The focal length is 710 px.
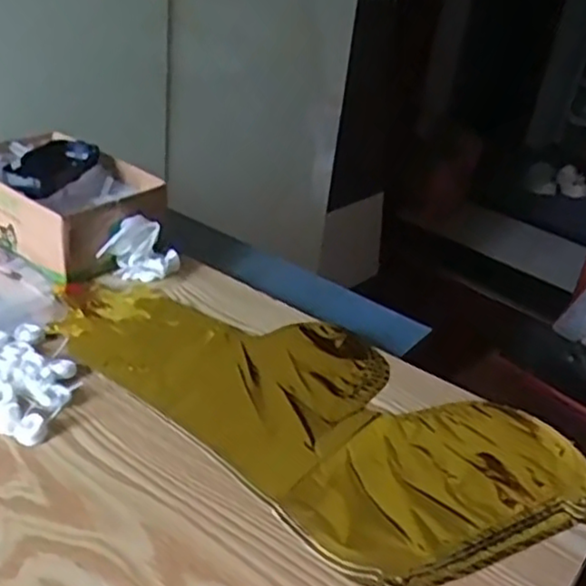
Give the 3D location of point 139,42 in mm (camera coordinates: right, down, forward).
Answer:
(-237, -386, 1115)

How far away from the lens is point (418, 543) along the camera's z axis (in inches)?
16.87

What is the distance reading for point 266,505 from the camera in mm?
449

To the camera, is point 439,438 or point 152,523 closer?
point 152,523

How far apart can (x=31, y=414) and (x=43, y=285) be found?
19.2 cm

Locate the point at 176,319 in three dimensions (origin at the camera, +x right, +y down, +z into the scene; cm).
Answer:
(-10.2, 2.4, 62.1)

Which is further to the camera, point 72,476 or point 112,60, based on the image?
point 112,60

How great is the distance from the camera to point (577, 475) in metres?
0.507

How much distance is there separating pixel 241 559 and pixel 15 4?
95.7 cm

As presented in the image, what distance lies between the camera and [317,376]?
0.579 m

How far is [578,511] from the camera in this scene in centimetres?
47.4

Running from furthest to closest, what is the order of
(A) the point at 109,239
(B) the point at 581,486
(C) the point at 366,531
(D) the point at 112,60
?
(D) the point at 112,60
(A) the point at 109,239
(B) the point at 581,486
(C) the point at 366,531

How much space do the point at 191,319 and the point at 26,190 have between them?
0.201 meters

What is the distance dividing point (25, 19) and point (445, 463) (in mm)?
945

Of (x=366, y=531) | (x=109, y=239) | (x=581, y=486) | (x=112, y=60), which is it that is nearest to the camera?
(x=366, y=531)

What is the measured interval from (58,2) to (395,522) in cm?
94.9

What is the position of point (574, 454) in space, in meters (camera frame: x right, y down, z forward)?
(0.212, 0.121, 0.524)

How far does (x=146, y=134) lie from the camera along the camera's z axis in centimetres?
121.3

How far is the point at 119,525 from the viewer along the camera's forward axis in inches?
16.80

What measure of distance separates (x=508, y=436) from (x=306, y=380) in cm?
16.3

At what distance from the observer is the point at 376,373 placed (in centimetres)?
59.2

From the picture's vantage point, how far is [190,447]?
1.607ft

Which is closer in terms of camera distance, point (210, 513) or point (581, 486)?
point (210, 513)
